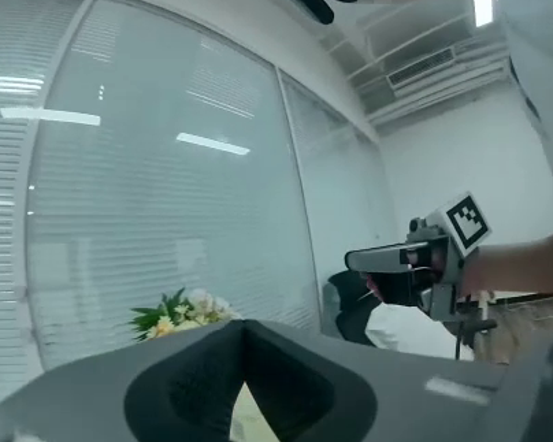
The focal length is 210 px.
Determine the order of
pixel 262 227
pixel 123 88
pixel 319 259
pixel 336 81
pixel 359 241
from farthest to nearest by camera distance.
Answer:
pixel 336 81
pixel 359 241
pixel 319 259
pixel 262 227
pixel 123 88

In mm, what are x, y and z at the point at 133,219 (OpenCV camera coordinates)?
(-389, -3, 483)

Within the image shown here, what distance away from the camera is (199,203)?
0.639 m

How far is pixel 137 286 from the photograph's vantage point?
462mm

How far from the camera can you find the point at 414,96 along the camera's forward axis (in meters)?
2.002

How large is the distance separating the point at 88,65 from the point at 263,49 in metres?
1.030

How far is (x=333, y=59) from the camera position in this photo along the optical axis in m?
2.086

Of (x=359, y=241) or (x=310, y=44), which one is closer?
(x=359, y=241)

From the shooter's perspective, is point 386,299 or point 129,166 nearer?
point 386,299

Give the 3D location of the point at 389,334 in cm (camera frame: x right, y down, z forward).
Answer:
(50.9, 49.6, 80.8)

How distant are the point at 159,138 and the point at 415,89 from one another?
2.743m

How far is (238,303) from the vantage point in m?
0.680

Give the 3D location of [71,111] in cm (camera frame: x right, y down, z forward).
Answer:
(-56.0, -31.3, 36.8)

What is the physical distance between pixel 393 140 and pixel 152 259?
9.904 ft

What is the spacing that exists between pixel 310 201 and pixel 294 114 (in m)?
0.549

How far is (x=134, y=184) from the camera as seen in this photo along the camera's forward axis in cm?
49.6

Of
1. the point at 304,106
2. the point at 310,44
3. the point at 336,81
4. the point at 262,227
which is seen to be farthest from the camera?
the point at 336,81

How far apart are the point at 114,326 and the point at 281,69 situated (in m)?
1.549

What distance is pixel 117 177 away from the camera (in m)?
0.461

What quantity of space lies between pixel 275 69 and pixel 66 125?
3.885 ft

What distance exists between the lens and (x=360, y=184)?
1.697 m

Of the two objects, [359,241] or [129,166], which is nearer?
[129,166]

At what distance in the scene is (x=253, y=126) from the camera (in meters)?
0.886
